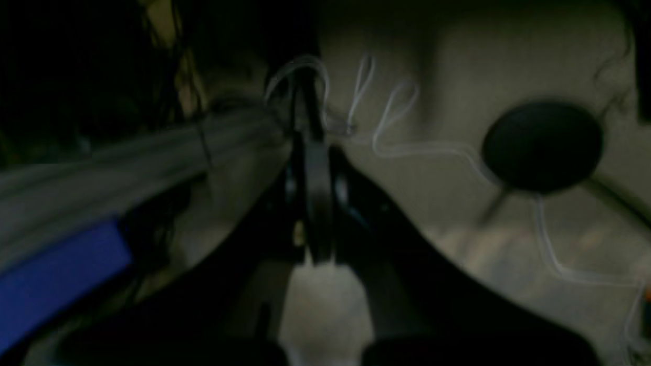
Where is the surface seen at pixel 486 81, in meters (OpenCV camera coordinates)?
(0.132, -0.083, 0.233)

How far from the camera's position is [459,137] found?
25.5 cm

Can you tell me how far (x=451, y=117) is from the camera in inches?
9.87

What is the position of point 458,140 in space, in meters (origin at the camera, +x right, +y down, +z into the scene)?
(0.119, -0.038, 0.257)

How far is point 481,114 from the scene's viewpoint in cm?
24.4

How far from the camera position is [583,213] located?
0.250m

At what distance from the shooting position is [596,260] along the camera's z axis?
26.0 cm

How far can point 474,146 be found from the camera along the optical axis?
0.255 metres

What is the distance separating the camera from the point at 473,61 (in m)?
0.230

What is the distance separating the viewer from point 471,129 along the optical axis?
0.822 ft

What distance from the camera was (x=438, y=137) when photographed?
260 millimetres
